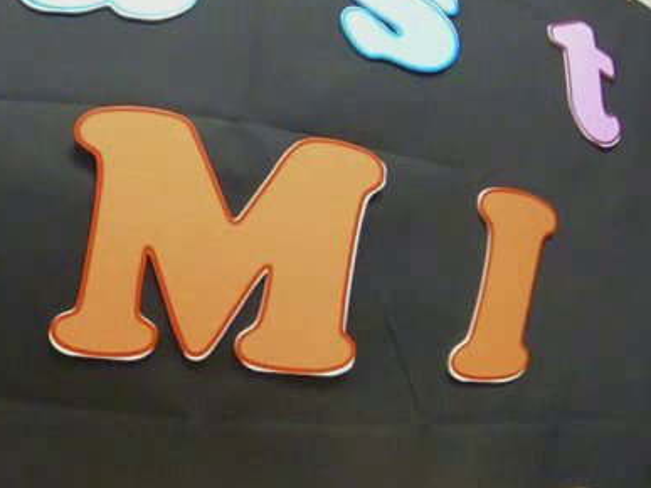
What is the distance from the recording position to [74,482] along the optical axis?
572 mm

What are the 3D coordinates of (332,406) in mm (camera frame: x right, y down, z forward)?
(15, 238, 678)

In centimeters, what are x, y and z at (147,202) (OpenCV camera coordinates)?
(-20.4, -5.8, 60.0)

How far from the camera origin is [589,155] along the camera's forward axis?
3.002ft

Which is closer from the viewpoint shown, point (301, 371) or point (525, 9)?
point (301, 371)

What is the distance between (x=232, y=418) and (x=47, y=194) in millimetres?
391

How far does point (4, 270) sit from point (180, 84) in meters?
0.339

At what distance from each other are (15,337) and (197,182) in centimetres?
30.4

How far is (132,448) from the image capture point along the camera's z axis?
597 millimetres

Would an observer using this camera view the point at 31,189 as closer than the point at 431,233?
Yes

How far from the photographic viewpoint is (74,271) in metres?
0.573

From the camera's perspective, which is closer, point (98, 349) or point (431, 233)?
point (98, 349)

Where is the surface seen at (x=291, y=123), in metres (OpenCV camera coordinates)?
(-0.036, -0.175, 0.677)

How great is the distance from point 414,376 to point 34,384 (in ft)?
1.656

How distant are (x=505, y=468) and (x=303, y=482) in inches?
14.49

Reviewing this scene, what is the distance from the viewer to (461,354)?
2.454 feet

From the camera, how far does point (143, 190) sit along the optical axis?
1.967 ft

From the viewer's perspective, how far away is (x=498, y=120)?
816 mm

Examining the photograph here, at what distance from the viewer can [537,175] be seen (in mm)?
841

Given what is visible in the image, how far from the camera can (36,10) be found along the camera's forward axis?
0.581 metres

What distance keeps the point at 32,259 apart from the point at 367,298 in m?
0.420
